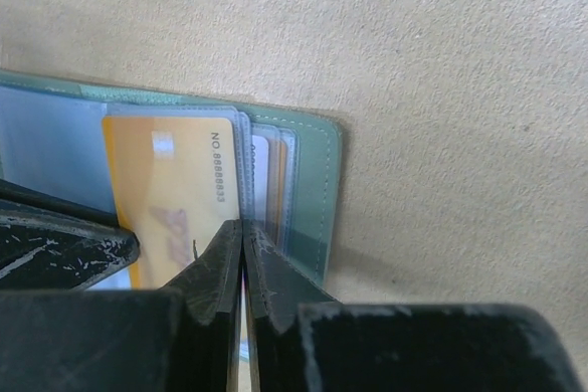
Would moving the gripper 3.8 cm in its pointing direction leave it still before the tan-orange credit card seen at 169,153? no
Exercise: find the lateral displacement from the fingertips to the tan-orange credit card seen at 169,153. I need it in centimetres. left: 2.7 cm
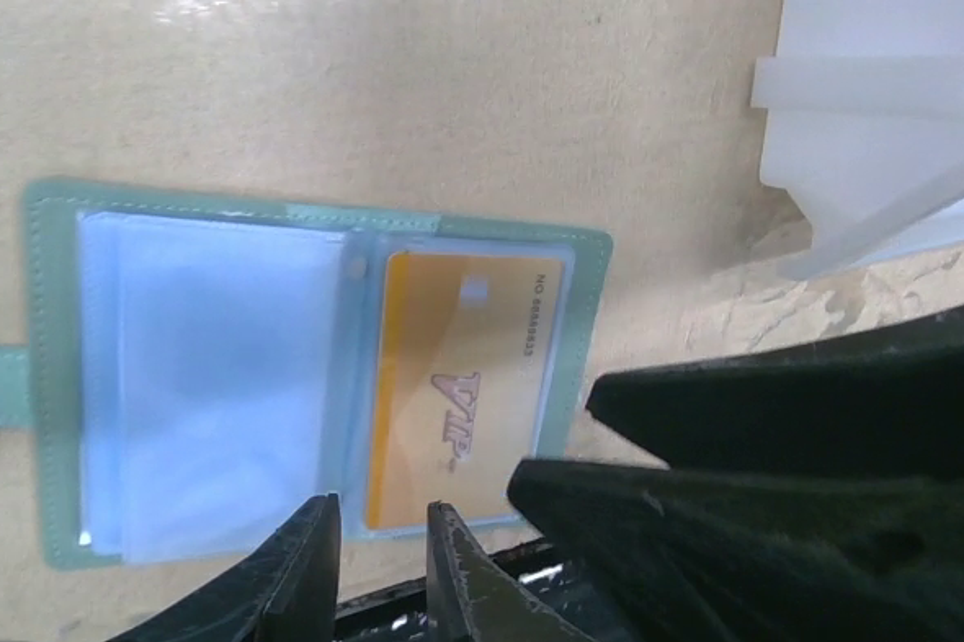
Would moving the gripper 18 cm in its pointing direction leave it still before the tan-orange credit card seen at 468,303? no
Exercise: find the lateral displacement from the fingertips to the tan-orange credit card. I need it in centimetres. right: 2.3 cm
